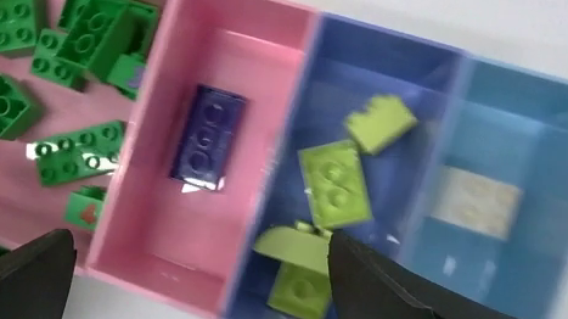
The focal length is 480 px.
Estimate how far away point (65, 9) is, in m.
0.314
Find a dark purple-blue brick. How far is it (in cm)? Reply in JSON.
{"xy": [209, 134], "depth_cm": 30.3}
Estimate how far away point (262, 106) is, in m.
0.308
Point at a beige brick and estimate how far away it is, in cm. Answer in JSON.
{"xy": [474, 197], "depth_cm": 27.1}
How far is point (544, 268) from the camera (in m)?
0.239
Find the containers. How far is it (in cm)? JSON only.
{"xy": [237, 51], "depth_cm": 31.1}
